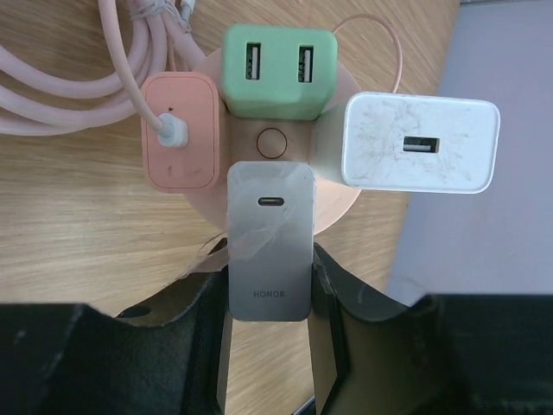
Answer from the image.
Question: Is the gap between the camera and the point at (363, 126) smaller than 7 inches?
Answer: Yes

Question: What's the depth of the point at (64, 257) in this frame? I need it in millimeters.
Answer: Looks like 178 millimeters.

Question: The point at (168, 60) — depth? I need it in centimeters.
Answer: About 17.6 centimeters.

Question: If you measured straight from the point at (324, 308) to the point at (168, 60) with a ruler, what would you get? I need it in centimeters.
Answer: Roughly 15.2 centimeters in a straight line.

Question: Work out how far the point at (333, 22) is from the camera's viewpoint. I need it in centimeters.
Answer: That's 31.8 centimeters.

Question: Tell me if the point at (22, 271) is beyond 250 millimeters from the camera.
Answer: No

